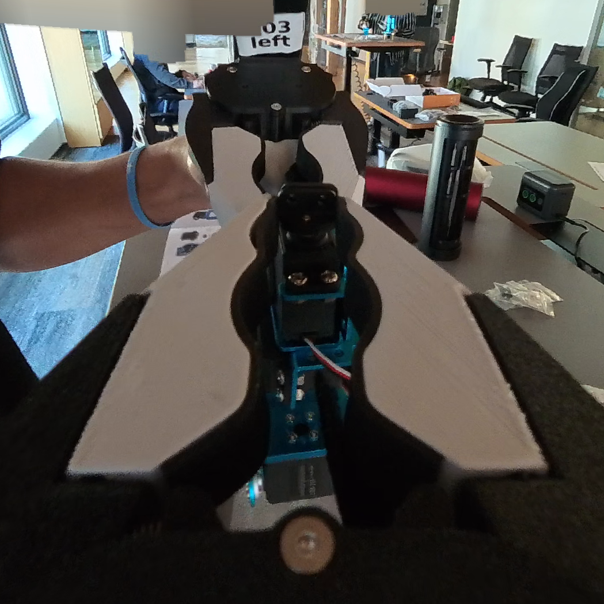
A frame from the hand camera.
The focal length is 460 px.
the point at column 229, row 432 distance to camera: 0.07 metres.
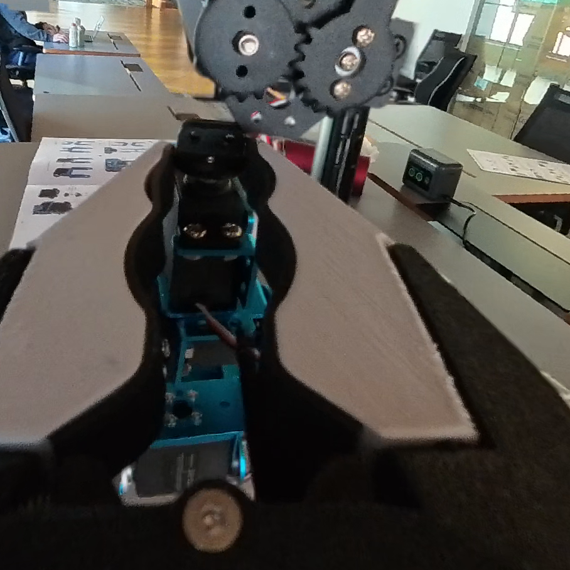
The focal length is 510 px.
the point at column 503, row 2 distance to camera: 4.83 metres.
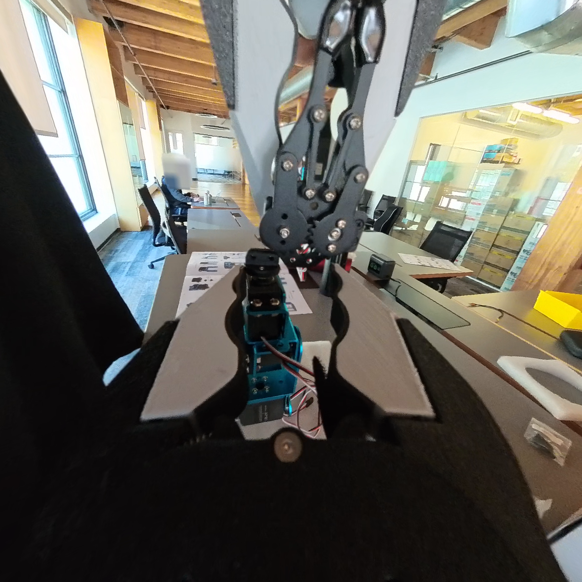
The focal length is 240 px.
the point at column 113, row 487 distance to camera: 0.05 metres.
